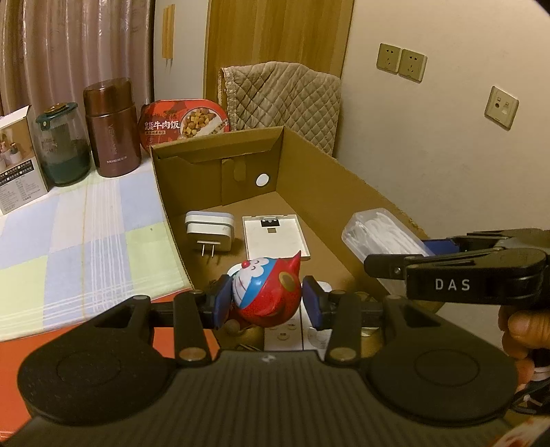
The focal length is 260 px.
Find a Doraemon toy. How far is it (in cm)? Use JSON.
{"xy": [266, 284], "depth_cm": 13.8}
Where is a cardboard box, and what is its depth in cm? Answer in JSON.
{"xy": [210, 173], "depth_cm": 38.1}
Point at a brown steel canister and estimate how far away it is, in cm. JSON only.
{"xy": [111, 118], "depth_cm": 40.5}
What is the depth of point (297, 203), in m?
0.43
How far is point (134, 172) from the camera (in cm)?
48.8
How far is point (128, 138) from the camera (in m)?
0.46
